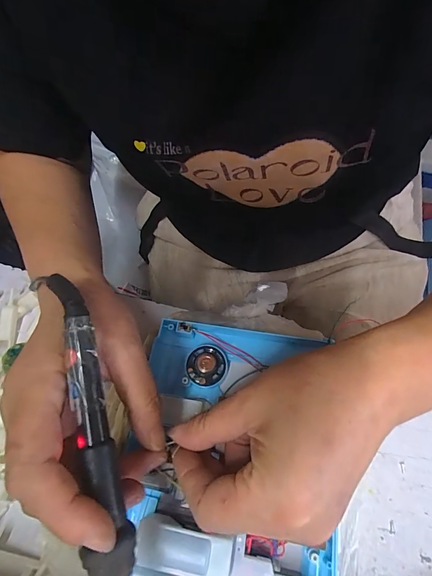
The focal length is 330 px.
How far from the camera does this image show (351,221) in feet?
1.170

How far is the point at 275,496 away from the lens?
137 mm

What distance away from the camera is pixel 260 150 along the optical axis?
19.7 cm

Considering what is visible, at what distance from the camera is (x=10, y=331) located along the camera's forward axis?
0.994 feet

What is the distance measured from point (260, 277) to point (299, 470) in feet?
0.836

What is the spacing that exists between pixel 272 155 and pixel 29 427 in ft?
0.618

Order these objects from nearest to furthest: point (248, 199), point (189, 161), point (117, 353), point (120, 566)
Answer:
point (120, 566)
point (117, 353)
point (189, 161)
point (248, 199)

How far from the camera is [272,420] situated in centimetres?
15.5

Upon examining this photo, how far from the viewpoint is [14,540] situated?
0.232 metres

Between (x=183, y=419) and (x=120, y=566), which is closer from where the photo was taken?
(x=120, y=566)

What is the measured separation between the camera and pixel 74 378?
0.155 meters

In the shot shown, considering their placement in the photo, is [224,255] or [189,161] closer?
[189,161]

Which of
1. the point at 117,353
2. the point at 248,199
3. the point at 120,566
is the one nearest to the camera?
the point at 120,566

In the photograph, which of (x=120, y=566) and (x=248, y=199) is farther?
(x=248, y=199)

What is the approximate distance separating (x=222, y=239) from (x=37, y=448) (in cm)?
26.2

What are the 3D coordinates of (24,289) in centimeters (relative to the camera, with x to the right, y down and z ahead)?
(-19.1, 0.2, 33.0)

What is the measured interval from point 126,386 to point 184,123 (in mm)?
153

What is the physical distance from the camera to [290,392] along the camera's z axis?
0.526ft

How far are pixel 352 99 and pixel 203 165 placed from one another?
9.2cm

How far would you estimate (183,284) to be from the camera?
1.359 feet

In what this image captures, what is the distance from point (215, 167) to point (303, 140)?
56 mm

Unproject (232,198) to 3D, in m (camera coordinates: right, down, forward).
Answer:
(0.013, -0.073, 0.269)

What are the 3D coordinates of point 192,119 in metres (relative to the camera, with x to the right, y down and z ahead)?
(-0.014, -0.099, 0.193)
